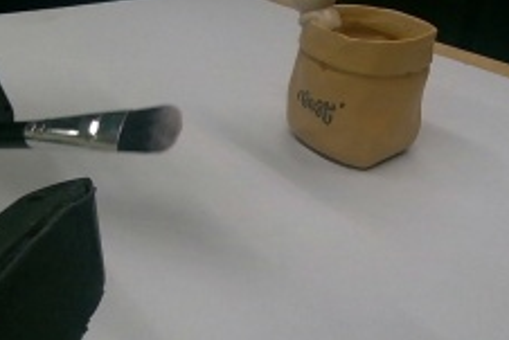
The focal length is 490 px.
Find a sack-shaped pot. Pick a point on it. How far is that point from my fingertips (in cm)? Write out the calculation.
Where the fingertips would meet: at (324, 190), depth ≈ 11.2 cm
Sack-shaped pot: at (361, 70), depth ≈ 26.1 cm
Forward = object depth - fingertip depth = 26.1 - 11.2 = 14.9 cm
Right of the fingertips ≈ 3.2 cm
Down from the fingertips ≈ -5.5 cm
Straight-line distance = √(forward² + right² + down²) = √(14.9² + 3.2² + (-5.5)²) = 16.2 cm
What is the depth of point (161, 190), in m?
0.266
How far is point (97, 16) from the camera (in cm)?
54.5
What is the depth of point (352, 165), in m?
0.292
